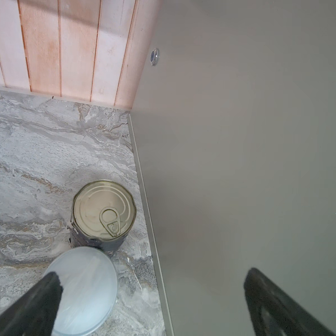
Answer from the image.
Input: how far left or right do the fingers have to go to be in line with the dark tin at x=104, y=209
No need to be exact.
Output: left: 2 inches
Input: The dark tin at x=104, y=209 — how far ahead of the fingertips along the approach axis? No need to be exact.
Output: 5 inches
